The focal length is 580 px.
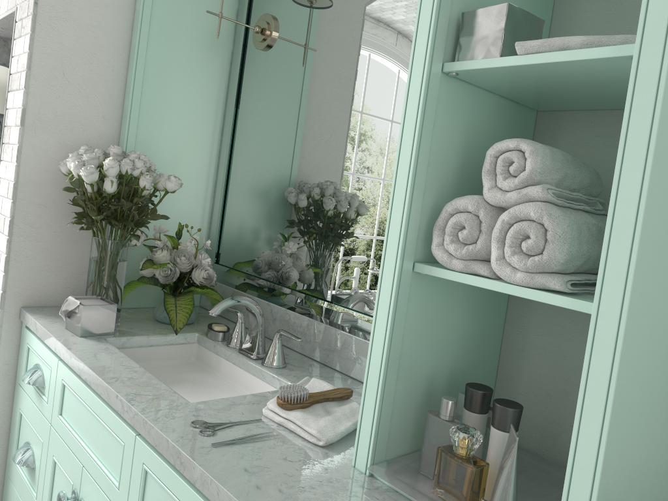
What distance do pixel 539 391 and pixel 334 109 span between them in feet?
3.72

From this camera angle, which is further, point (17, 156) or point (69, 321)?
point (17, 156)

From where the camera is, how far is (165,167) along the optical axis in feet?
7.86

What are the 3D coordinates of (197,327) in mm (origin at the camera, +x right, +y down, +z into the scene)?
(-523, 389, 2211)

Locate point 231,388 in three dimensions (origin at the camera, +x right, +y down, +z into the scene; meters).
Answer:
(-0.34, 0.54, 1.92)

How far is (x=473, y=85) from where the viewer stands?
1.27m

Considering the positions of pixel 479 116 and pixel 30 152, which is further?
pixel 30 152

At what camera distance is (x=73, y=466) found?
166 centimetres

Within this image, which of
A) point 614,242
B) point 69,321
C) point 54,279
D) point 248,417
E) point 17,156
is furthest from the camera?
point 54,279

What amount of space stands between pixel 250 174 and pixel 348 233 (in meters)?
0.65

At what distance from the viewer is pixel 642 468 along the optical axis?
978mm

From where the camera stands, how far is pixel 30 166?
6.93ft

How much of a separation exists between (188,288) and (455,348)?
1245 millimetres

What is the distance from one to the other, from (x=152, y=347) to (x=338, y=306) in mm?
679

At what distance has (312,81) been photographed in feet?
6.98

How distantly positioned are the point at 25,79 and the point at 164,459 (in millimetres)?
1491

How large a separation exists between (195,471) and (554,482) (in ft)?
2.50

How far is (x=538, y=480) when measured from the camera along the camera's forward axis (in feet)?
4.10

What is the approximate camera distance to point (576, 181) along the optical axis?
1.13m

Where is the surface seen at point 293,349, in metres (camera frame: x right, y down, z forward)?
(-0.14, 0.44, 2.08)

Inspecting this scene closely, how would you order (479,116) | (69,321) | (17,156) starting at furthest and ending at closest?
(17,156) > (69,321) > (479,116)

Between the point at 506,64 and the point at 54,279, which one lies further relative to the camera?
the point at 54,279

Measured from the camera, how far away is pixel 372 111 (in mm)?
1882
